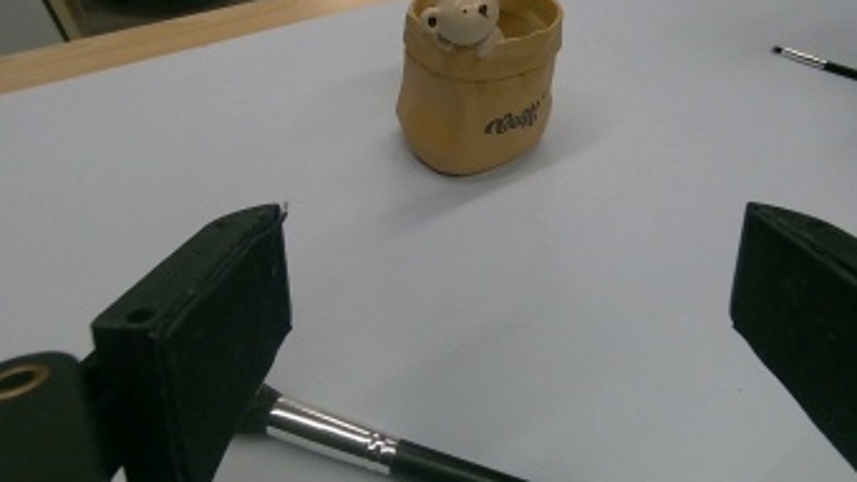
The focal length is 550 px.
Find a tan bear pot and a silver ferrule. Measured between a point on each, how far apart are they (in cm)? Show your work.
Tan bear pot: at (475, 102), depth ≈ 26.2 cm
Silver ferrule: at (303, 425), depth ≈ 19.3 cm
Difference in the image plane ≈ 14.1 cm
Depth difference = 26.2 − 19.3 = 6.9 cm
Straight-line distance = √(difference in the image plane² + depth difference²) = √(14.1² + 6.9²) = 15.7 cm
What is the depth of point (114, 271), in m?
0.246
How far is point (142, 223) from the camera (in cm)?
26.7
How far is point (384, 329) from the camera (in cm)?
22.9
